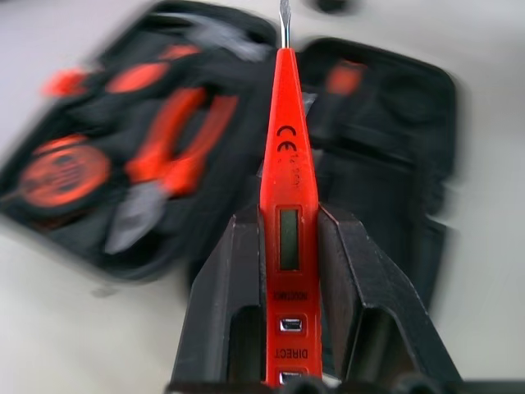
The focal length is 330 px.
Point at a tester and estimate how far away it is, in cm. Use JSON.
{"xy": [278, 163], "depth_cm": 9.3}
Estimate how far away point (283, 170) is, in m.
0.09
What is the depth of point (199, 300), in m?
0.06
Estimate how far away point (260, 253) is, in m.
0.07
